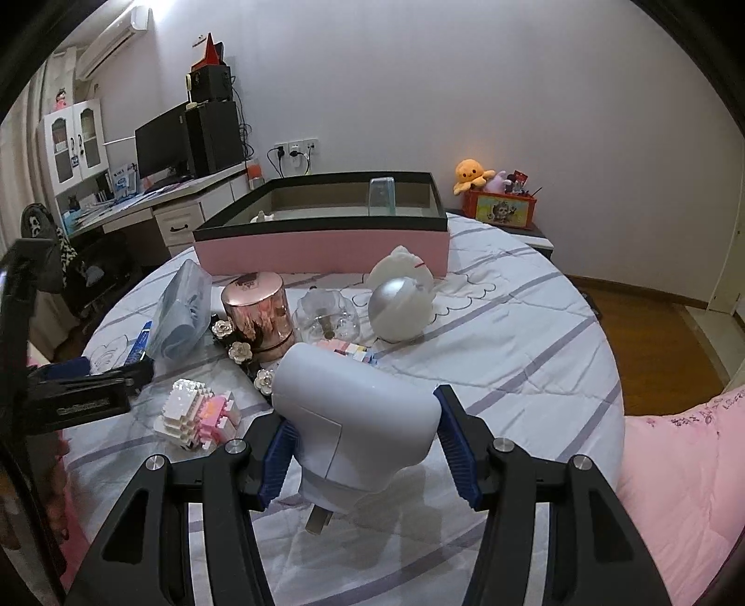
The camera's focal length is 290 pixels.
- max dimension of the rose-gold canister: 2.6 in
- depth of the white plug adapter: 3.1 in
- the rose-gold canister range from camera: 6.9 in
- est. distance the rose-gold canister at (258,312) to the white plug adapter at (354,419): 4.7 in
